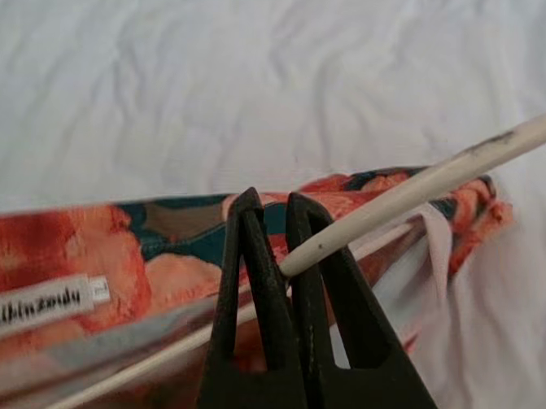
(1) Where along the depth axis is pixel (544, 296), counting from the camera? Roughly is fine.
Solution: about 0.40 m
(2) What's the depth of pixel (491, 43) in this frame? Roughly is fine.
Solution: about 0.50 m
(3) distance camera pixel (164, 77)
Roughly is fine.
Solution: about 0.58 m
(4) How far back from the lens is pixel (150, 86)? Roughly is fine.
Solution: about 0.58 m
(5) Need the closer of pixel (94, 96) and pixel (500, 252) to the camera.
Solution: pixel (500, 252)
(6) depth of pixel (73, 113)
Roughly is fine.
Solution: about 0.59 m
